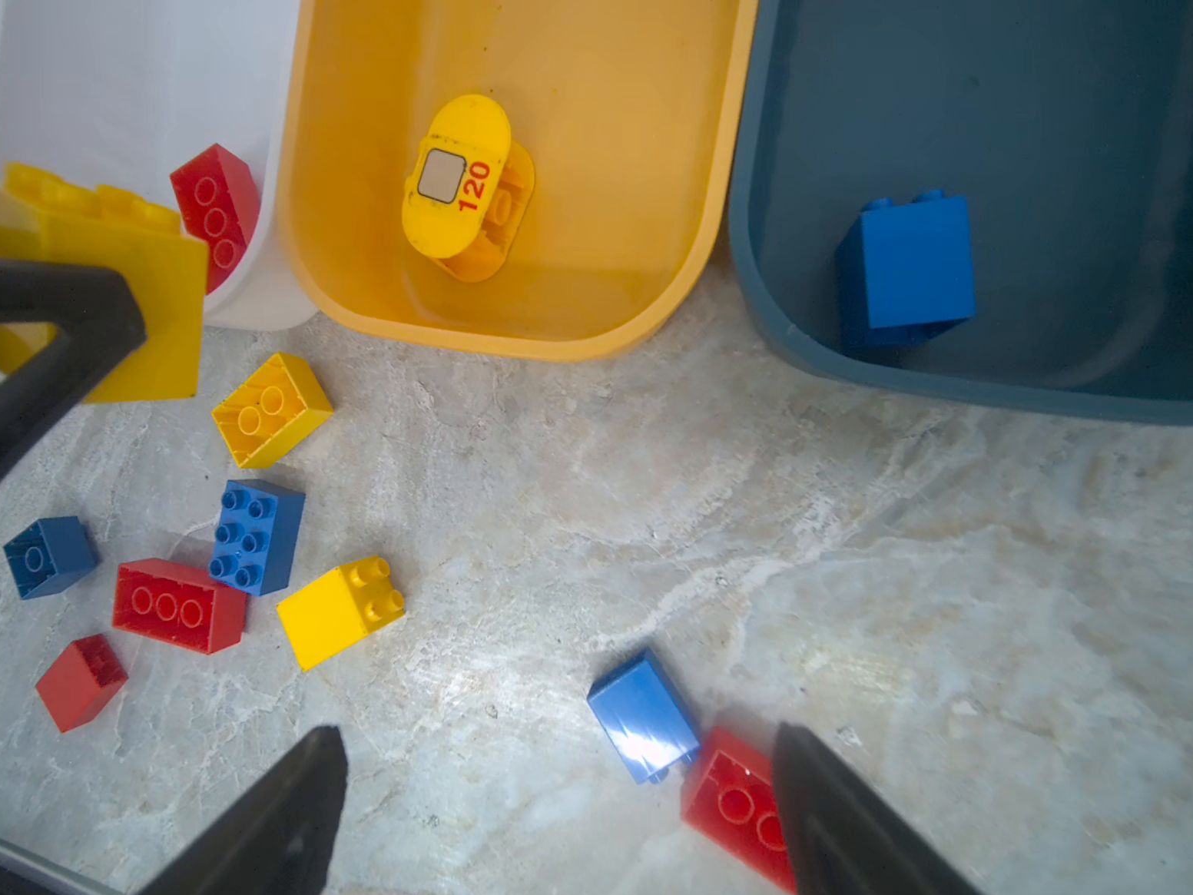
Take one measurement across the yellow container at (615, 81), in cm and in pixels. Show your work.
Actual size ≈ 16.1 cm
Edge pixels: (281, 180), (727, 180)
Apparent size = 727 - 281 = 446 px
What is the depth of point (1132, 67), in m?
0.18
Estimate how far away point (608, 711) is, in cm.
21.7
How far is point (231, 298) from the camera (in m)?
0.20
